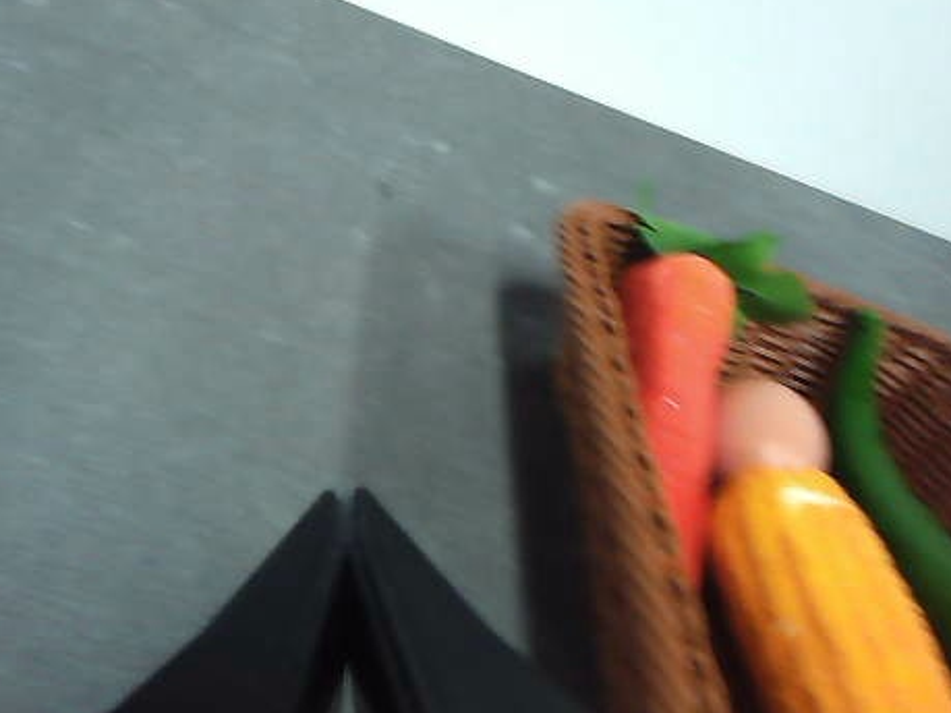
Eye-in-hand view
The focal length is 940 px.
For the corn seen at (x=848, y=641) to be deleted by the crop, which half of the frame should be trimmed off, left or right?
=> Right
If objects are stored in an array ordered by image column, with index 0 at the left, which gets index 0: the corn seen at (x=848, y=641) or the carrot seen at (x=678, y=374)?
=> The carrot
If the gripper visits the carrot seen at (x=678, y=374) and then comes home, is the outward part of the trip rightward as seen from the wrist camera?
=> Yes
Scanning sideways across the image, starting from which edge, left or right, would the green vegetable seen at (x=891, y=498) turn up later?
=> Left
